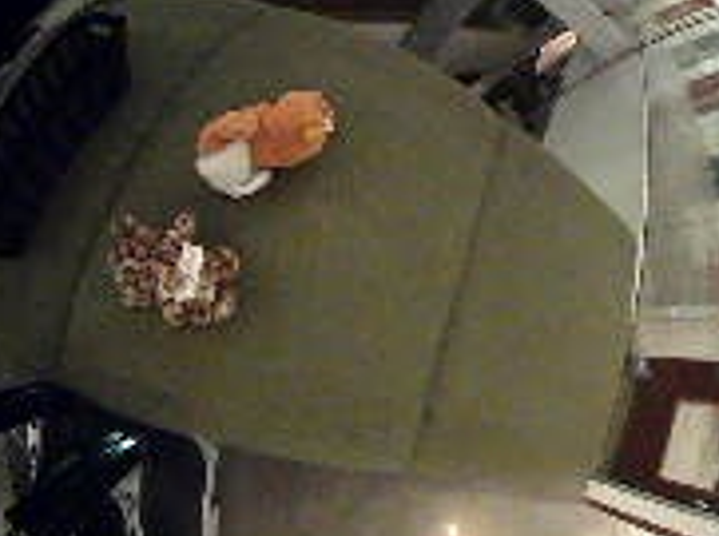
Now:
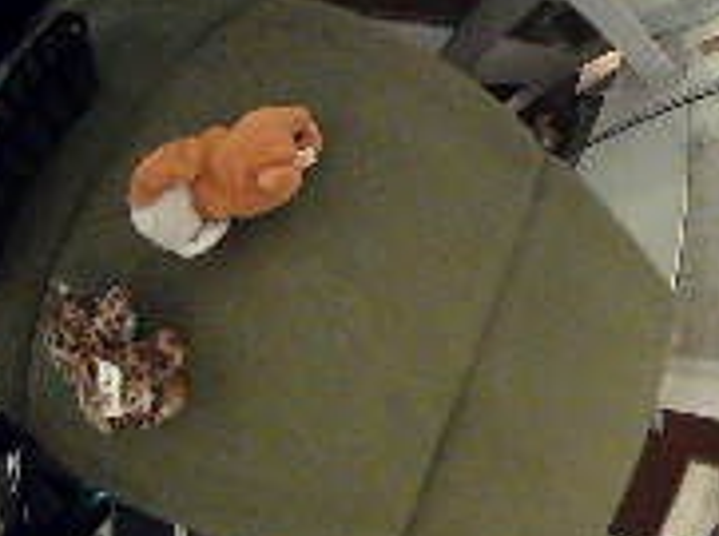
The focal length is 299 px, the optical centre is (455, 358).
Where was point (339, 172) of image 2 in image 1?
[345, 140]
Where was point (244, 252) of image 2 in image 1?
[278, 197]
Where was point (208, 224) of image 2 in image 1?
[257, 171]
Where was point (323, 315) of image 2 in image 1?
[343, 243]
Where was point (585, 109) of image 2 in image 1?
[545, 89]
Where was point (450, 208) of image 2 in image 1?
[432, 163]
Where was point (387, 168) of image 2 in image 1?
[381, 136]
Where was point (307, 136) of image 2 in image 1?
[326, 111]
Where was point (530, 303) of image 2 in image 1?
[504, 236]
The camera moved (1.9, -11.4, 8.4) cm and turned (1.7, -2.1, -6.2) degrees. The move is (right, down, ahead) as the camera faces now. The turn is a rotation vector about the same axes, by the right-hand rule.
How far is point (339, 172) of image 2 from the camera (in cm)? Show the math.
Same point in image 1: (345, 140)
Lens distortion: too large to triangulate
Depth by eye ≈ 29.2 cm
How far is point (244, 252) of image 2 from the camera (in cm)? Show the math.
Same point in image 1: (278, 197)
Lens distortion: too large to triangulate
Depth by eye ≈ 25.3 cm
